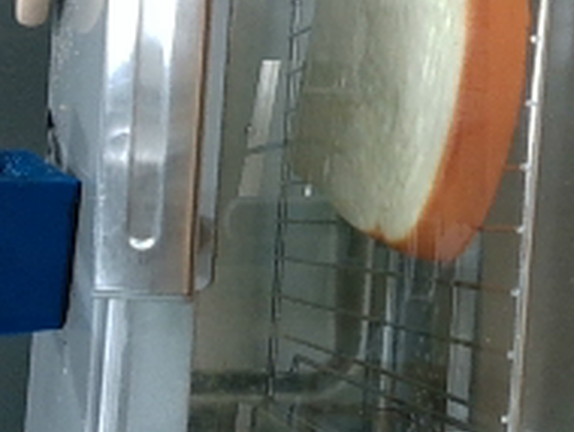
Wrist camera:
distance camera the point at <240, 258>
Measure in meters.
approx. 0.45 m
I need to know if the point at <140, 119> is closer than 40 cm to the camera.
yes
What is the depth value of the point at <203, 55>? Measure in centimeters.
approx. 20 cm
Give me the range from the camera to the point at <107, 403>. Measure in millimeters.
approx. 245 mm
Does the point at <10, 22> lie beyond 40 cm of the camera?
yes
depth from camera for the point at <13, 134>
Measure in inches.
approx. 22 in
